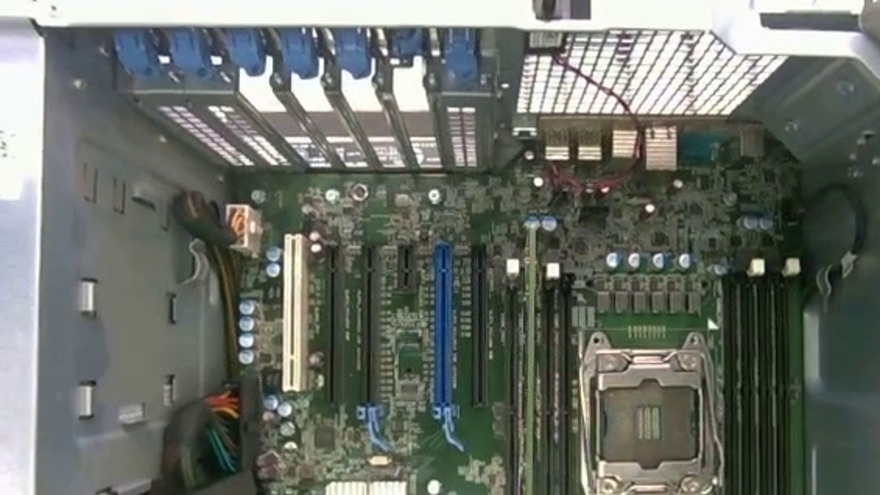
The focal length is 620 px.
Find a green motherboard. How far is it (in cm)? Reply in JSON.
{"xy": [433, 315], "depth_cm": 34.9}
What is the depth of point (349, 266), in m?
0.349
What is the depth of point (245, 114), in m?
0.266
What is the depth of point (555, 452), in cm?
34.6
